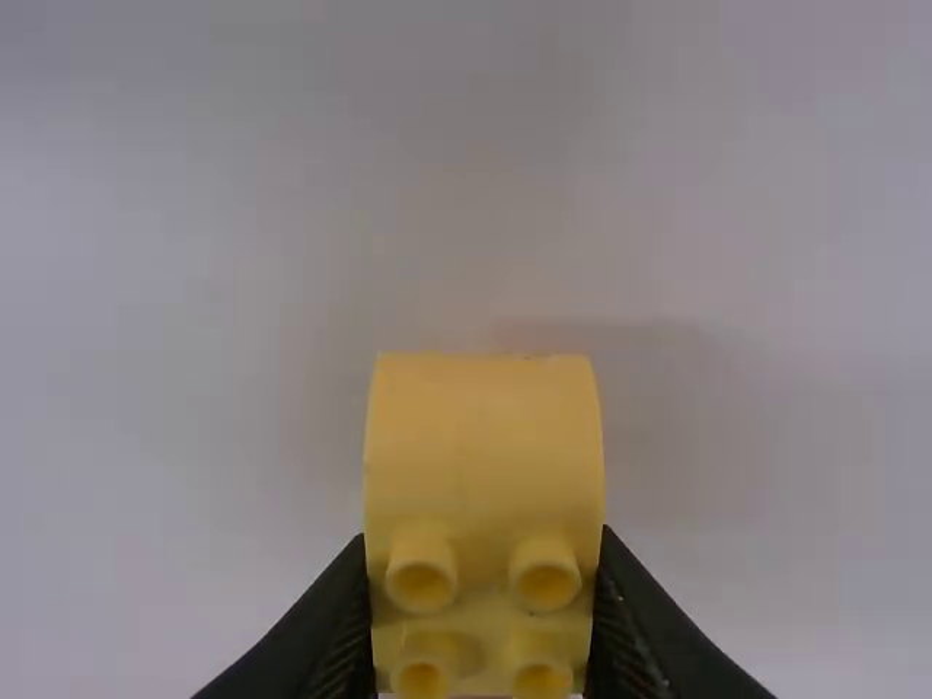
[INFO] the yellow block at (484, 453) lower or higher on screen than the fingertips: higher
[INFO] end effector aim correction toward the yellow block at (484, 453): 0.0 centimetres to the right; 2.5 centimetres up
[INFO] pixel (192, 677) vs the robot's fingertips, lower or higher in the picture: lower
